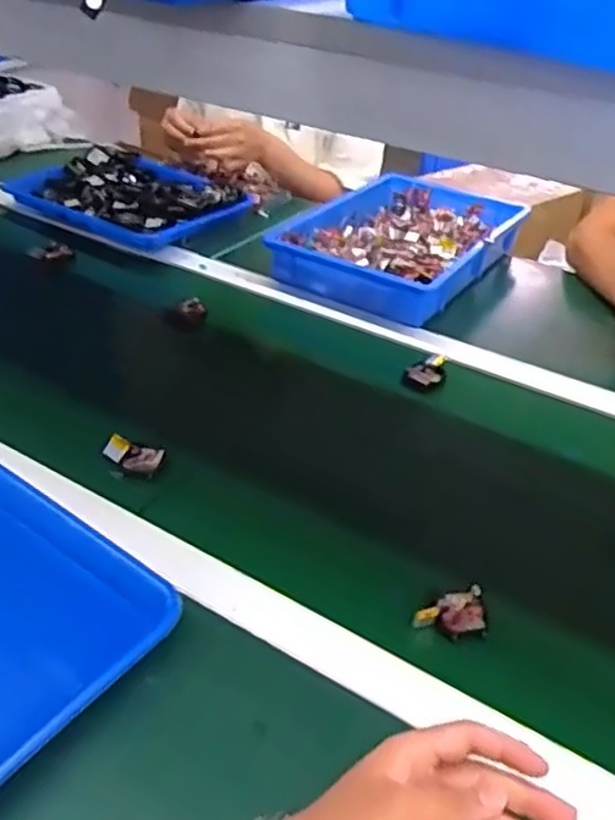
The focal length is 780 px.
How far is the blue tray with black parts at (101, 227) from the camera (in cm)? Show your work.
Endpoints: (4, 187), (251, 207)
Physical size ~ 40.2 cm
Apparent size = sqrt((251 - 4)**2 + (207 - 187)**2) = 248 px
Depth = focal length * physical size / apparent size = 780 * 40.2 / 248 = 126.4 cm
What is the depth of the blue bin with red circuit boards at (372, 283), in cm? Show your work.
Endpoints: (264, 244), (526, 211)
Physical size ~ 38.2 cm
Apparent size = sqrt((526 - 264)**2 + (244 - 211)**2) = 264 px
Depth = focal length * physical size / apparent size = 780 * 38.2 / 264 = 112.9 cm
